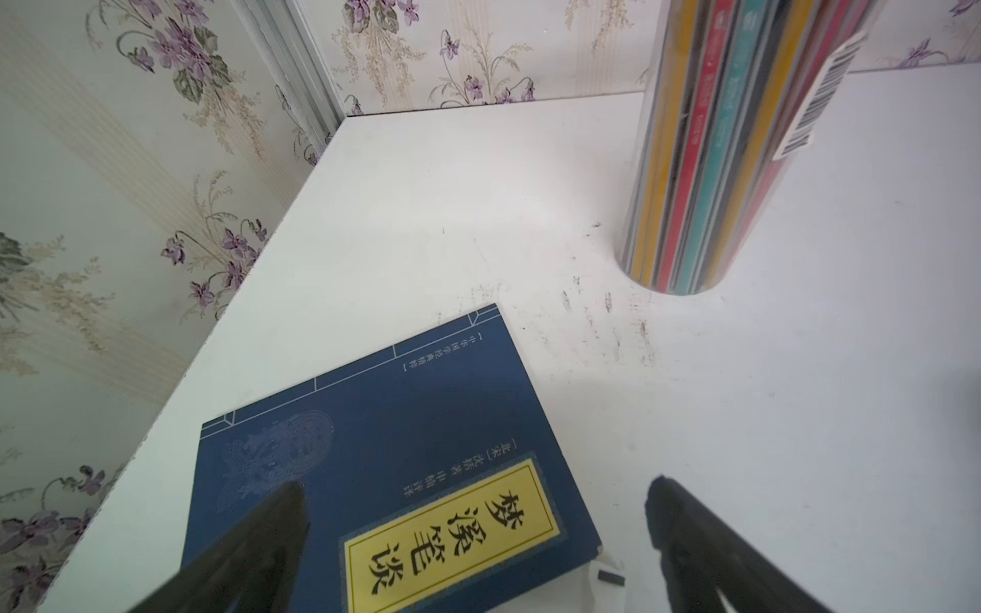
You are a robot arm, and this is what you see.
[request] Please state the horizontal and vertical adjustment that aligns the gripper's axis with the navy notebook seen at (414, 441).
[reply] 36 mm left, 49 mm down.
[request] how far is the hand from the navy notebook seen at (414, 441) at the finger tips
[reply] Roughly 88 mm.
